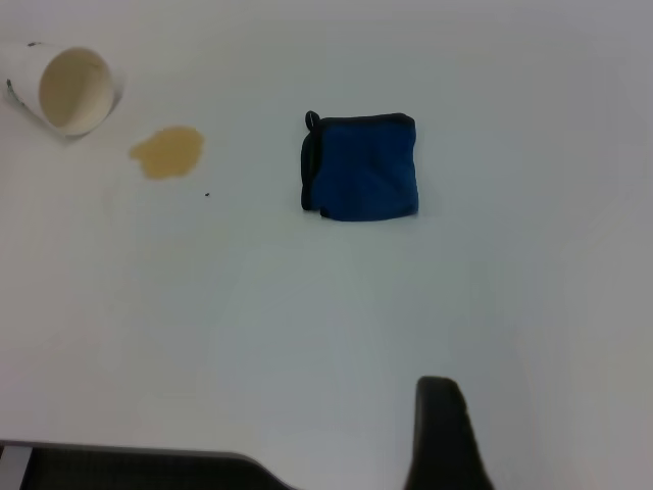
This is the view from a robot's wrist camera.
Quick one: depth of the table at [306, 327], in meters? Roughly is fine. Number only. 0.53
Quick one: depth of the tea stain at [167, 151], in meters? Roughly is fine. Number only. 0.64
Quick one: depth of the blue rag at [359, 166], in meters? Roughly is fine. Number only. 0.59
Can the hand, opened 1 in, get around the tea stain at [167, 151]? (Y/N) N
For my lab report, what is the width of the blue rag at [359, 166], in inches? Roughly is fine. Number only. 4
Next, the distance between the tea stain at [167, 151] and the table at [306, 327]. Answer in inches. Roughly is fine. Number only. 10
